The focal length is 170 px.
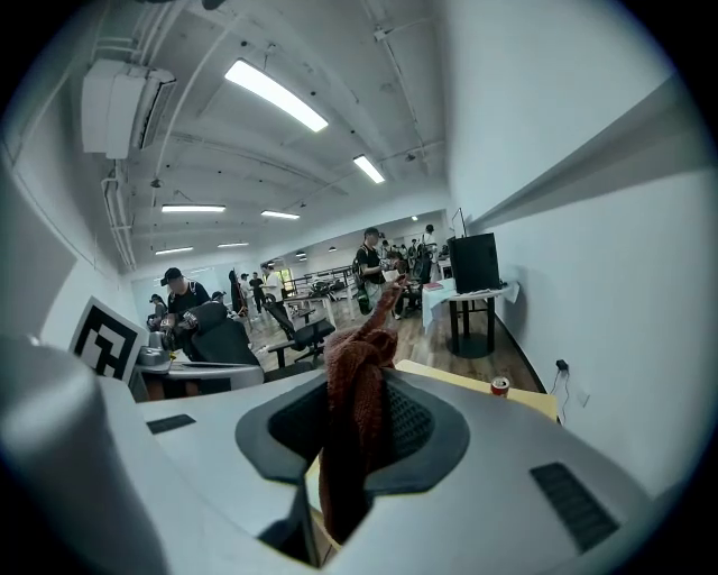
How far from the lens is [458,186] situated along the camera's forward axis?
271.2 cm

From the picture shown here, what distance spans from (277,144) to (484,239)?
338.7 centimetres

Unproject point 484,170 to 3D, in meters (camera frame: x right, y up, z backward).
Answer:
(1.349, 1.198, -1.331)

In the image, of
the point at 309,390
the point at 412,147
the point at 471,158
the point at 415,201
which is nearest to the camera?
the point at 309,390

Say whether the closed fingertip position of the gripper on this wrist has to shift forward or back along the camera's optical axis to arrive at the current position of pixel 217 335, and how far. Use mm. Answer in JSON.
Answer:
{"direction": "forward", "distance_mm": 868}

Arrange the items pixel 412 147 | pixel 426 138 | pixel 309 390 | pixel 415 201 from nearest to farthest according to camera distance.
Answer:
pixel 309 390 → pixel 426 138 → pixel 412 147 → pixel 415 201

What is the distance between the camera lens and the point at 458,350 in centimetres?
171.7

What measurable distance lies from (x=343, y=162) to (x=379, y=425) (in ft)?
14.100

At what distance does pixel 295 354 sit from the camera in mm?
2433

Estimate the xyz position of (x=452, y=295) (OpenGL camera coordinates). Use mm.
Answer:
(878, -108, -1414)

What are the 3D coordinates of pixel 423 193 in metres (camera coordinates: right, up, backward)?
(1.853, 2.472, -4.147)

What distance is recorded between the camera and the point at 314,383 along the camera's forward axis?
82 mm

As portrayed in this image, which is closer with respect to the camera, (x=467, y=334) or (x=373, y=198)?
(x=467, y=334)

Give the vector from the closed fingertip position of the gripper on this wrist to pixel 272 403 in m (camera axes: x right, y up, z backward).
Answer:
(-0.029, 0.002, 0.048)

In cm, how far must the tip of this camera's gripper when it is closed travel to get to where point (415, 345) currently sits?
230.2

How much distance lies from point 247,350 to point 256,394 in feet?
4.815

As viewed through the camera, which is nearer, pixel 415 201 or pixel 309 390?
pixel 309 390

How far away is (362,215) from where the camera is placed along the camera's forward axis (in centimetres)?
489.5

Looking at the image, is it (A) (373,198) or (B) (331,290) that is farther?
(A) (373,198)

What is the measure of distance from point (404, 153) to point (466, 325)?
3.485 meters

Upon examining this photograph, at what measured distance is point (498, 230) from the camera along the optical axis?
5.428 ft

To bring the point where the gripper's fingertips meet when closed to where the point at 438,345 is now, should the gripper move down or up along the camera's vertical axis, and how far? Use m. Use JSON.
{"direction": "down", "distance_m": 0.729}

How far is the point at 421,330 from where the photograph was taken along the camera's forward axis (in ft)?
8.155

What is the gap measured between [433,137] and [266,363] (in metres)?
4.857

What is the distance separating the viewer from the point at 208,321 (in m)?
0.937

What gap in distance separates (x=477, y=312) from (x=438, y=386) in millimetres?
3207

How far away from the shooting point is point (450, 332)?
7.116 ft
